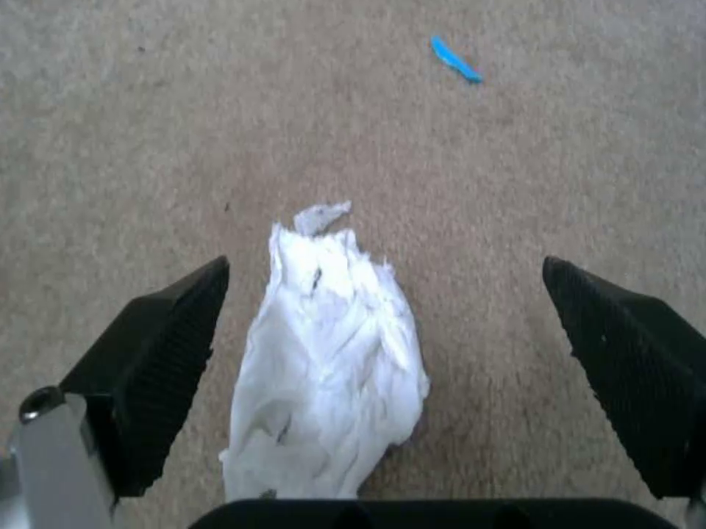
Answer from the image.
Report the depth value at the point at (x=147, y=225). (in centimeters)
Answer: 18.0
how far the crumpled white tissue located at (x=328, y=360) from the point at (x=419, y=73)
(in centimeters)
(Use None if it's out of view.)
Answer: 16.9
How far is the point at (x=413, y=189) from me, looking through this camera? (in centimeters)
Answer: 19.7
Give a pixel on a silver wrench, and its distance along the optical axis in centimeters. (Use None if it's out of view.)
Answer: None
